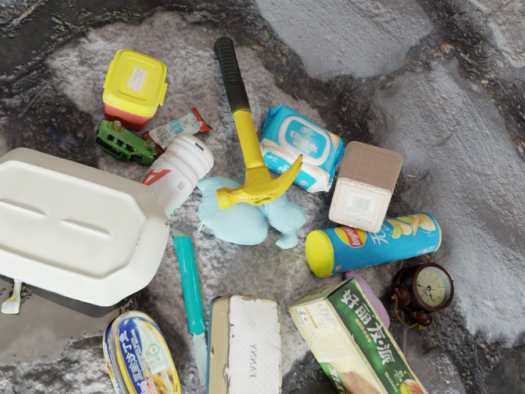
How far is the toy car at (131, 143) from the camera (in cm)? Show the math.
Opposite edges: (97, 127), (154, 161)
Real size across the line of sight ~ 9.2 cm
Size in pixels = sqrt((154 - 97)**2 + (161 - 127)**2) = 66 px
Focal length ~ 530 px
Distance from the camera = focal length * real size / size in pixels = 530 * 9.2 / 66 = 73.9 cm
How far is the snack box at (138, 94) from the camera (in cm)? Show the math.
Opposite edges: (149, 56), (125, 127)
Real size across the line of sight ~ 10.5 cm
Size in pixels = sqrt((149 - 125)**2 + (127 - 56)**2) = 75 px
Distance from the camera = focal length * real size / size in pixels = 530 * 10.5 / 75 = 74.2 cm
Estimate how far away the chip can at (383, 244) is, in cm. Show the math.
Opposite edges: (305, 255), (442, 233)
Real size across the line of sight ~ 21.4 cm
Size in pixels = sqrt((442 - 305)**2 + (255 - 233)**2) = 139 px
Distance from the camera = focal length * real size / size in pixels = 530 * 21.4 / 139 = 81.6 cm
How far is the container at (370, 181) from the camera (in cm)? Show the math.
Opposite edges: (375, 146), (352, 227)
Real size across the line of sight ~ 12.7 cm
Size in pixels = sqrt((375 - 352)**2 + (227 - 146)**2) = 84 px
Distance from the camera = focal length * real size / size in pixels = 530 * 12.7 / 84 = 80.1 cm
